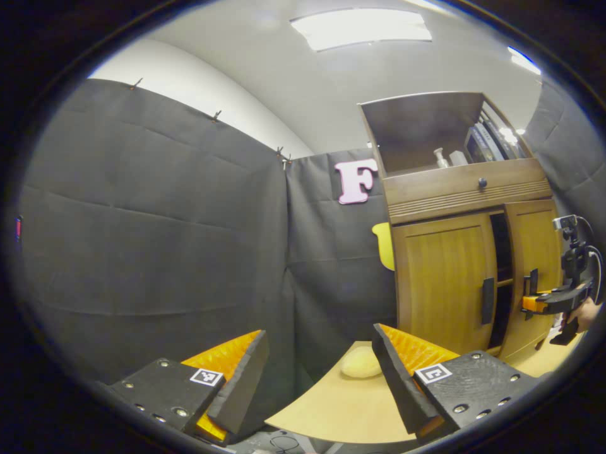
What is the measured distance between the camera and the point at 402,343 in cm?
8.6

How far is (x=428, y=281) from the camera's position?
1.219 feet

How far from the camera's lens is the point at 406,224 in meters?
0.435

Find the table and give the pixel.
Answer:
(342, 410)

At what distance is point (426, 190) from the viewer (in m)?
0.419

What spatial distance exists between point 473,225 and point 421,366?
450 mm

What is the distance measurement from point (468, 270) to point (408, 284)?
0.152m

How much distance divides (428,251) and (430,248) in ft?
0.036

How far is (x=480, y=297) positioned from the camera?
11.67 inches

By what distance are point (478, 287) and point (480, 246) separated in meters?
0.108

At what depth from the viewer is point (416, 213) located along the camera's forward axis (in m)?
0.419

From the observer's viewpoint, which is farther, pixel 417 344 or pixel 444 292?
pixel 444 292

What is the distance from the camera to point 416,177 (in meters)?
0.440

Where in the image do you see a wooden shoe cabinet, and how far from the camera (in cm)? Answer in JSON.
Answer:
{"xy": [462, 189], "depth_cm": 37.3}

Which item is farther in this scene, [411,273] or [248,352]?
[411,273]

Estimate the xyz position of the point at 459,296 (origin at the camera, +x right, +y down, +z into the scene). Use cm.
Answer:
(34.7, 17.6, 32.7)

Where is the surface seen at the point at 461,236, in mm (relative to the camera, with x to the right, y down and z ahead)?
(361, 24, 357)

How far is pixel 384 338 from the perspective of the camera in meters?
0.095

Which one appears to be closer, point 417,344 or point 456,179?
point 417,344
